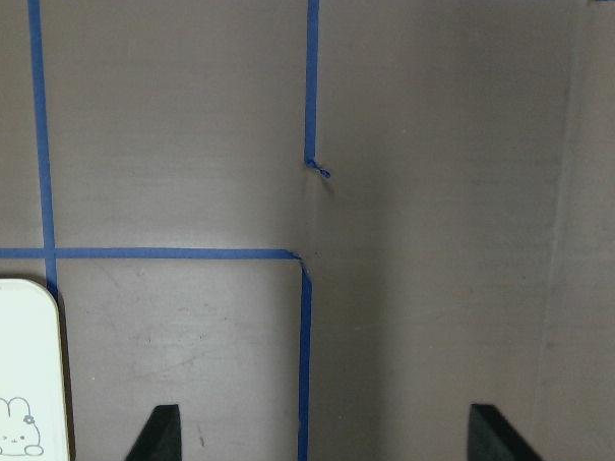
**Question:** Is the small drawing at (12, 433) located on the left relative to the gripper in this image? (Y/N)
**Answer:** Y.

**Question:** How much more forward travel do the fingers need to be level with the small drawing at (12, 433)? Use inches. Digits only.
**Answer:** 11.3

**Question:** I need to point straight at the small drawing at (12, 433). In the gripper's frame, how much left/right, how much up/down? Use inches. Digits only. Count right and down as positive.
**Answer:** (-11.5, 6.4)

